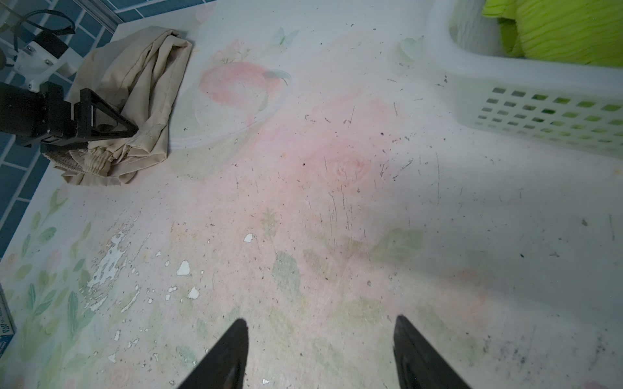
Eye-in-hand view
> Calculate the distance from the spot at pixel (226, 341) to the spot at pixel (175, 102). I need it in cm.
about 43.7 cm
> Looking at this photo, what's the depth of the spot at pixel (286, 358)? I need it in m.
about 0.214 m
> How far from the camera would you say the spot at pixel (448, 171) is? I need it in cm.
about 21.2 cm
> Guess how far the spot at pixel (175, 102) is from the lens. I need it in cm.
about 39.0 cm
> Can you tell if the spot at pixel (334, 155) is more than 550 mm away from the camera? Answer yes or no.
no
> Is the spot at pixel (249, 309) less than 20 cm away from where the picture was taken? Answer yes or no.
no
